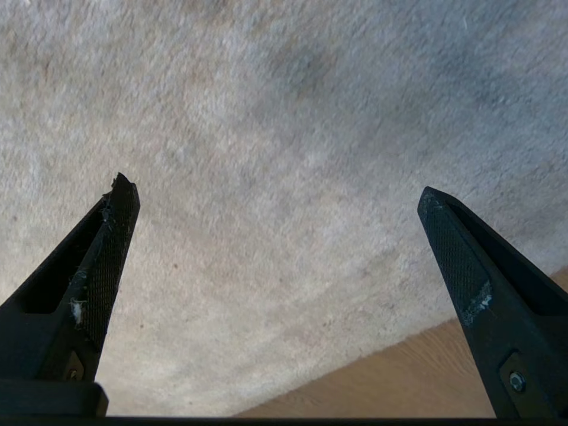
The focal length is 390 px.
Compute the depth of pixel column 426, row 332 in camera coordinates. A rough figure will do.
17 inches
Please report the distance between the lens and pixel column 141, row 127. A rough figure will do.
10 inches
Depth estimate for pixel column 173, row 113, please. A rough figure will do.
9 inches
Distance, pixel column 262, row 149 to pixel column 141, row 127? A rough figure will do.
3 inches
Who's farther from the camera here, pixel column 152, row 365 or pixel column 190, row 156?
pixel column 152, row 365
